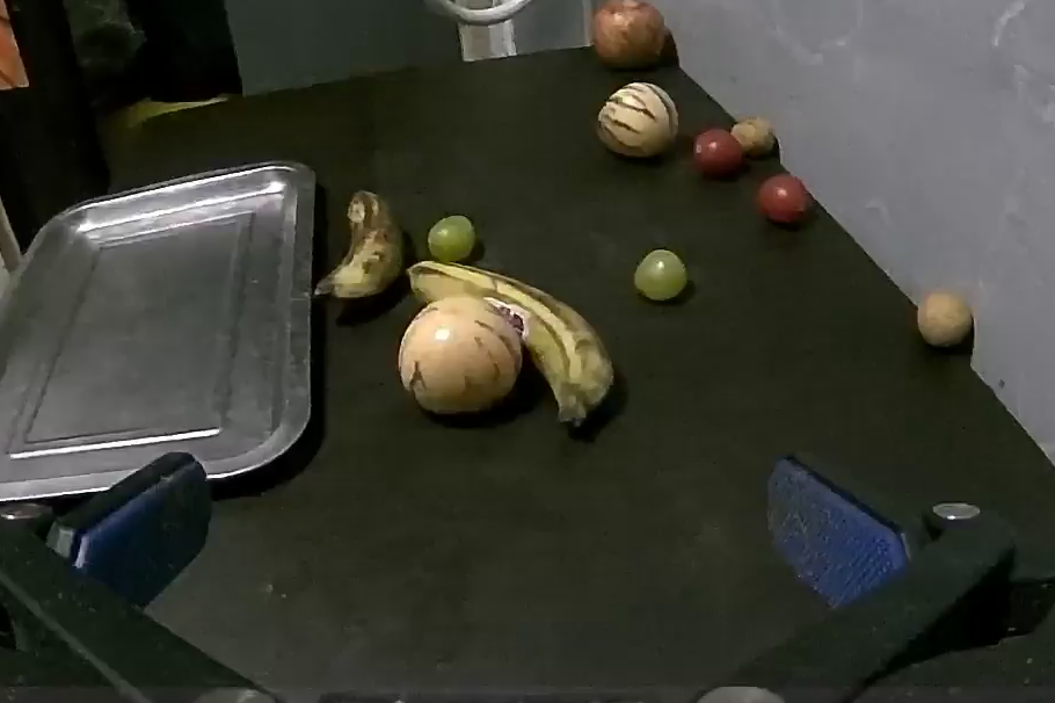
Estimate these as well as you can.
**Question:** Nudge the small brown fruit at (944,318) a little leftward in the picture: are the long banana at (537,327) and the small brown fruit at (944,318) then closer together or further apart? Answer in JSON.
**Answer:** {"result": "closer together"}

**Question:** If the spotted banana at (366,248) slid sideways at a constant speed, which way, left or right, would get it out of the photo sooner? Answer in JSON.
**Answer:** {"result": "left"}

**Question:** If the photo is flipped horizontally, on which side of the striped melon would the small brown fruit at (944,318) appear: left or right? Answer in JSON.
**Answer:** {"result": "left"}

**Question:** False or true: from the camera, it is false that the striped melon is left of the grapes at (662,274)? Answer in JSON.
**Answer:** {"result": "false"}

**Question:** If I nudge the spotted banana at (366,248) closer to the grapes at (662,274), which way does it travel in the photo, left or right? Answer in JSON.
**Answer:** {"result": "right"}

